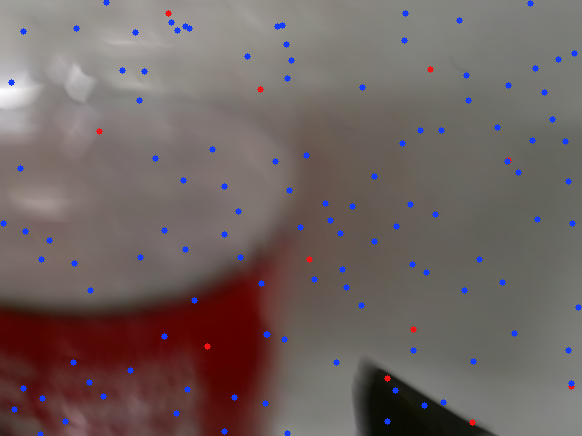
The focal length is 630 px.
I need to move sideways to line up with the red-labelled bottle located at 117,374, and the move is 7 millimeters to the left.
